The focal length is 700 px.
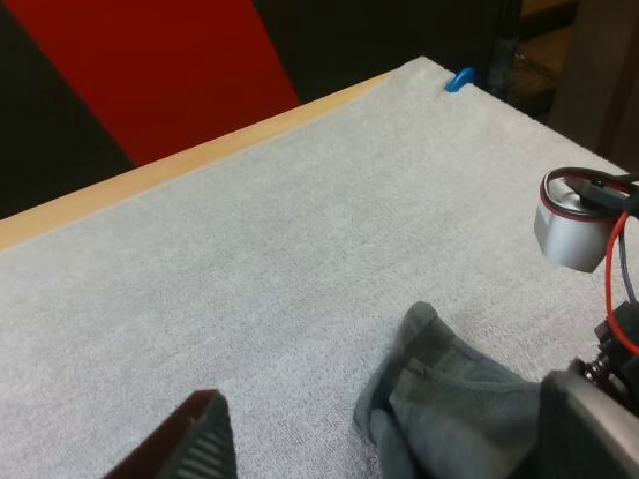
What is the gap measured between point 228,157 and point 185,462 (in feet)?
2.151

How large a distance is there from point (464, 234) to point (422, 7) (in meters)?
0.612

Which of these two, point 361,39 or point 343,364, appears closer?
point 343,364

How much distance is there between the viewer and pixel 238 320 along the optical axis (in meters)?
0.572

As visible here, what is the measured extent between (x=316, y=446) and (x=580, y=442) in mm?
417

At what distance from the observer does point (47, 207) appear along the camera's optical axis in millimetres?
668

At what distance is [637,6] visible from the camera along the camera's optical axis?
44.26 inches

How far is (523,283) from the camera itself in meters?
0.607

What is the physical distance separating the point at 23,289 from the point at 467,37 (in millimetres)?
913

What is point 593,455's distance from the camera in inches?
3.39

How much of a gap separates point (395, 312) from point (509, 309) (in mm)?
97

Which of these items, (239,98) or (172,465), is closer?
(172,465)

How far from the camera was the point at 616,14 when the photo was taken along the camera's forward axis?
3.840ft

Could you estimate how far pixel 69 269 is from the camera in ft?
2.008

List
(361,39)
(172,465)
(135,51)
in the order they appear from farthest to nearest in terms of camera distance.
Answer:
(361,39)
(135,51)
(172,465)

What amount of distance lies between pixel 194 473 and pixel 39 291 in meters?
0.544

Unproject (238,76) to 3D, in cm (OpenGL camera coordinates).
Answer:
(-11.5, 23.1, -101.7)

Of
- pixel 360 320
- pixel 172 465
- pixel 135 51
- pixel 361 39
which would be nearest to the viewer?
pixel 172 465

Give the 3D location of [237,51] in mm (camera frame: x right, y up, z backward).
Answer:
(-113, 259, -989)

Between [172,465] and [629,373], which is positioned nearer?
[172,465]

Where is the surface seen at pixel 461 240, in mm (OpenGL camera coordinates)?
(132, -1, -646)

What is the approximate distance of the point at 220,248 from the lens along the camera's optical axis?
63.3cm

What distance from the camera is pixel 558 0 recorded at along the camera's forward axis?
6.034 ft
